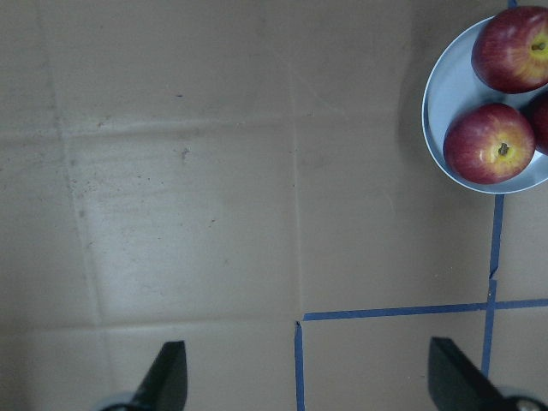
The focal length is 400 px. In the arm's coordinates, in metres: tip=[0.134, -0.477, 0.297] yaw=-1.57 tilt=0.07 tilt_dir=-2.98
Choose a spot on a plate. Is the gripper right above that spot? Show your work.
Plate: at (455, 90)
Where the gripper would land: (285, 213)
Error right in the image ≈ 0.182 m
Error up in the image ≈ 0.130 m
Image right, in the arm's axes = (cos(yaw), sin(yaw)) = (cos(-1.57), sin(-1.57)) = (0.001, -1.000)
Image up, in the arm's axes = (-sin(yaw), cos(yaw)) = (1.000, 0.001)
Move = error right × image right + error up × image up = 0.182 × (0.001, -1.000) + 0.130 × (1.000, 0.001) = (0.130, -0.182) m
Goal = tip + move = (0.134, -0.477) + (0.130, -0.182) = (0.264, -0.659) m
Length of the move = √(0.130² + (-0.182)²) = 0.224 m
Lined up (within 0.02 m)? 0.224 ≥ 0.02, so no
